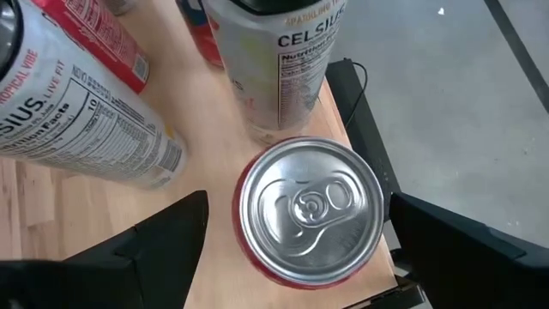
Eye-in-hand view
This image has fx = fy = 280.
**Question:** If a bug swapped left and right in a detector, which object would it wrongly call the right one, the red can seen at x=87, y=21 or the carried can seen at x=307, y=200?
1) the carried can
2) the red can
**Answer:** 2

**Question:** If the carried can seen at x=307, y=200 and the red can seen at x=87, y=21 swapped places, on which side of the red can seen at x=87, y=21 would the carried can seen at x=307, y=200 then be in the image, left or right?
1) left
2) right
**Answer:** 1

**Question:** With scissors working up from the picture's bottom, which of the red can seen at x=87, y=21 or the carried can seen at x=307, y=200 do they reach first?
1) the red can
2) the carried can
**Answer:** 2

